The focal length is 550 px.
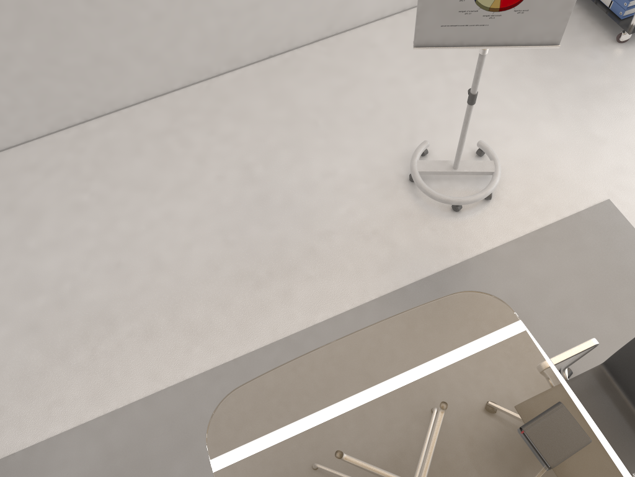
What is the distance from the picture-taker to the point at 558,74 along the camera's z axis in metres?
3.84

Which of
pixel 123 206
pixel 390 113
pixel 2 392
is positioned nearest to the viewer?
pixel 2 392

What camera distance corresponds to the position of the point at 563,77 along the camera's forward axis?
12.5 feet

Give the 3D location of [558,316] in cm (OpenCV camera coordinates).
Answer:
(129, 42, 295)

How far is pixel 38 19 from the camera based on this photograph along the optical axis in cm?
323

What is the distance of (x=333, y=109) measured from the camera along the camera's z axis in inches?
150

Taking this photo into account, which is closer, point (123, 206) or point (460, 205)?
point (460, 205)

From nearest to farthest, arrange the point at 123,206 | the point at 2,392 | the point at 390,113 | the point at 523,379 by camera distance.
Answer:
the point at 523,379 → the point at 2,392 → the point at 123,206 → the point at 390,113

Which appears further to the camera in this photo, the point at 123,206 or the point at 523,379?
the point at 123,206

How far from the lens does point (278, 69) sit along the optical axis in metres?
4.06

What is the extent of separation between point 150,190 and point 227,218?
0.58 m

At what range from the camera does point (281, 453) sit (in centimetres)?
202

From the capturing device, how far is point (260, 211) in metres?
3.43

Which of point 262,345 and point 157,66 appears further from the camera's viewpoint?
point 157,66

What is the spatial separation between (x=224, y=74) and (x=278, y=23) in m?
0.54

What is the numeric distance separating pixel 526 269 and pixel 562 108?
1.28m

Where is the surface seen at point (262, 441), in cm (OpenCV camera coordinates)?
(-20, 75, 204)

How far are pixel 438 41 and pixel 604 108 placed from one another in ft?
5.71

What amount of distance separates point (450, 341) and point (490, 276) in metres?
1.04

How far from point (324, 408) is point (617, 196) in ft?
7.67

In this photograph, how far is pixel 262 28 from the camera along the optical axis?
390 centimetres

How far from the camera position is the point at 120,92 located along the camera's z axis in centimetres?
385

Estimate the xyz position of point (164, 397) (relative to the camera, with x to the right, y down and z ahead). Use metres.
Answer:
(-0.80, 0.83, 2.88)
